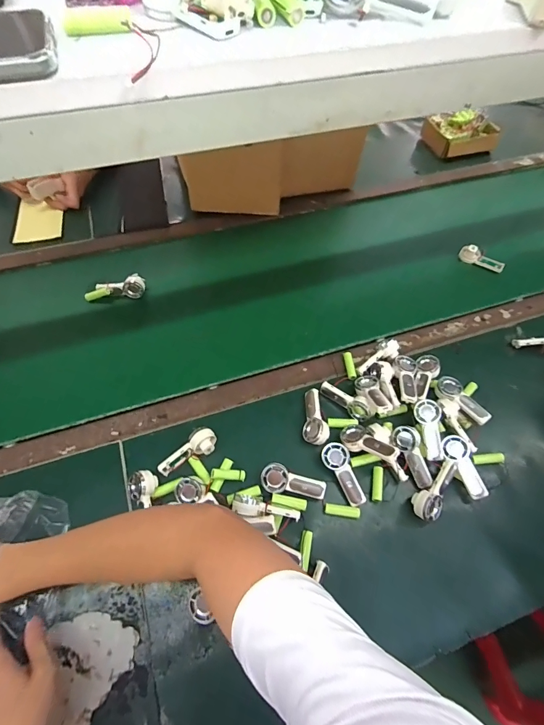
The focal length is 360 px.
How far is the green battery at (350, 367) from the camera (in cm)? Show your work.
Edges: (346, 351), (352, 380)
Actual size ≈ 5.2 cm
Apparent size = √((352 − 346)² + (380 − 351)²) = 30 px
Distance from the camera = focal length × actual size ÷ apparent size = 360 × 5.2 ÷ 30 = 62.4 cm
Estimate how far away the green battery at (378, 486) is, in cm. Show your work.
Edges: (378, 466), (376, 502)
Actual size ≈ 5.5 cm
Apparent size = √((378 − 376)² + (502 − 466)²) = 36 px
Distance from the camera = focal length × actual size ÷ apparent size = 360 × 5.5 ÷ 36 = 55.0 cm
